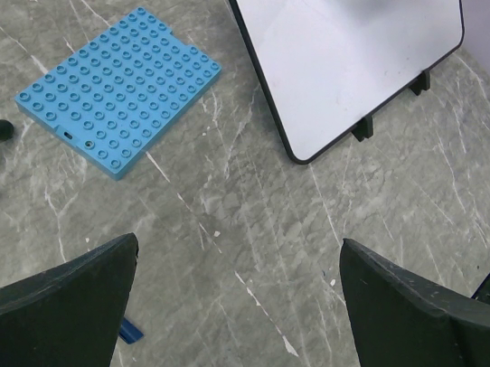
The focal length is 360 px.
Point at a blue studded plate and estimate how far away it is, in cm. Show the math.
Location: (115, 96)
Opposite edges: (80, 49), (165, 131)
Size in pixels = sqrt((165 - 80)^2 + (131 - 49)^2) = 118 px
Real size ≈ 13.1 cm
Distance from the camera = focal length * real size / size in pixels = 360 * 13.1 / 118 = 40.0 cm
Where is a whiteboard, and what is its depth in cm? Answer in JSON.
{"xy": [334, 49], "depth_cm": 41.3}
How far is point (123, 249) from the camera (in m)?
0.133
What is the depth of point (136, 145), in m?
0.365
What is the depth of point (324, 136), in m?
0.427
